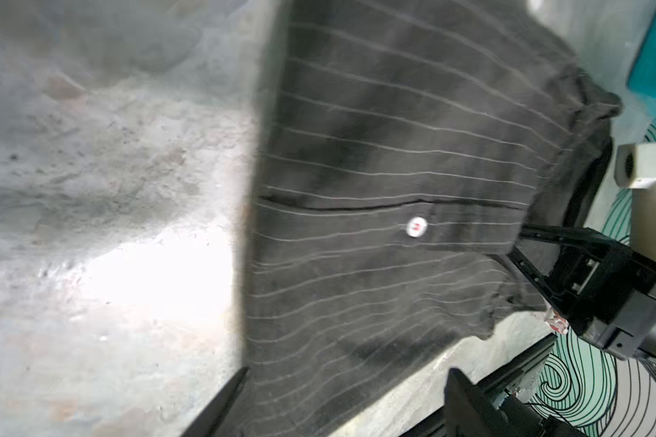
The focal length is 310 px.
Aim at the shirt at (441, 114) image vertical direction: up
finger alignment to the pale button (mm; positive means left and up): [-38, 4]
end effector lateral offset to the shirt (mm; positive means left): -44
fingers to the shirt forward along the tool axis (mm): 80
end effector to the pale button axial (mm): 81
